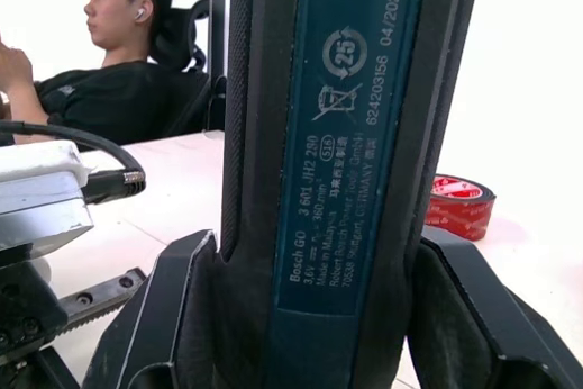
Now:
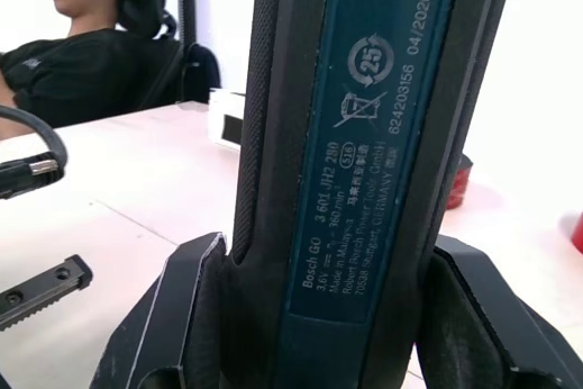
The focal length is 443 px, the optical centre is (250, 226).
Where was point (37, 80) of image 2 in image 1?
[70, 105]
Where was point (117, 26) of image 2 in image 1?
[148, 59]
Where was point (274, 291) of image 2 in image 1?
moved
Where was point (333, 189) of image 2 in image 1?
moved
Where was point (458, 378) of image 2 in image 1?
on the gripper
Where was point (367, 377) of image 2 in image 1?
on the gripper
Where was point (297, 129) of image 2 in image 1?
moved
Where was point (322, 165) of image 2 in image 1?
moved
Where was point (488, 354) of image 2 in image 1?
on the gripper
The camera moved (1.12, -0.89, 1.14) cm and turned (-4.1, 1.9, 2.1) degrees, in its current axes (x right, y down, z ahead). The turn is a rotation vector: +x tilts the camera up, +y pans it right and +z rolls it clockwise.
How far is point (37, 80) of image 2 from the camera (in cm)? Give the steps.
Match in image 1: (70, 105)
Lens distortion: small
Corrected for the turn = (70, 105) rotated by (4.1, -1.9, -2.1) degrees = (43, 75)
Disparity in x = 43 - 37 = 6 px, too small to triangulate
Estimated depth ~ 89.8 cm
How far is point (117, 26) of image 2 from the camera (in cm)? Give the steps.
Match in image 1: (148, 59)
Lens distortion: small
Corrected for the turn = (148, 59) rotated by (4.1, -1.9, -2.1) degrees = (122, 24)
Disparity in x = 122 - 117 = 5 px, too small to triangulate
Estimated depth ~ 101.8 cm
